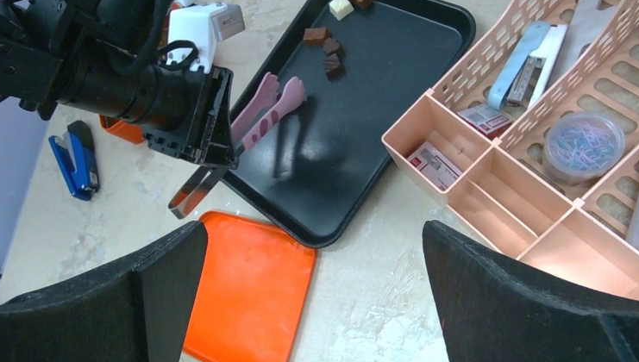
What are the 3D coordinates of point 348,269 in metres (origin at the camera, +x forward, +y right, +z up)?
(0.438, 0.034, -0.104)

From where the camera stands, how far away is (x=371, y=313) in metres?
0.415

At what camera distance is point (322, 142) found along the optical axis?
496mm

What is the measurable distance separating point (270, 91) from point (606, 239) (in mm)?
380

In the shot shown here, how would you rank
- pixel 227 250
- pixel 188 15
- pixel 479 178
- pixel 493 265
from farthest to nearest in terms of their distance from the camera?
1. pixel 227 250
2. pixel 479 178
3. pixel 188 15
4. pixel 493 265

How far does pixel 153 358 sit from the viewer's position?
0.329 feet

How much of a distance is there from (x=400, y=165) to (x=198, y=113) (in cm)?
21.5

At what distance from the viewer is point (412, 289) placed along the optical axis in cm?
40.6

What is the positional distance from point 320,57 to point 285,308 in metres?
0.344

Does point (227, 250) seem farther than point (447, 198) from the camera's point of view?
Yes

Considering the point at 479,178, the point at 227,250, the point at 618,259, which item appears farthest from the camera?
the point at 227,250

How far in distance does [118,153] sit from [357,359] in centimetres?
51.1

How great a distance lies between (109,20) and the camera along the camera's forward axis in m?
0.259

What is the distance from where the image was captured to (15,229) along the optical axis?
2.267 feet

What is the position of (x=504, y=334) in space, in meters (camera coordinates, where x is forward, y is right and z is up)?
(0.085, 0.043, -0.035)

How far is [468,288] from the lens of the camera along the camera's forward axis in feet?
0.345

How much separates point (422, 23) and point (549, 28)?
149 millimetres

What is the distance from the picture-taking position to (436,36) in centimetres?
47.7

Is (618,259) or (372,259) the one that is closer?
(618,259)

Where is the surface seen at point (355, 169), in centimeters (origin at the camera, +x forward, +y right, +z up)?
(46.8, 4.5, 1.4)

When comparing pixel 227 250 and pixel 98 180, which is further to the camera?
pixel 98 180

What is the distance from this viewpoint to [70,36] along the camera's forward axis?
0.825ft

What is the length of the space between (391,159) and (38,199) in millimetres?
661
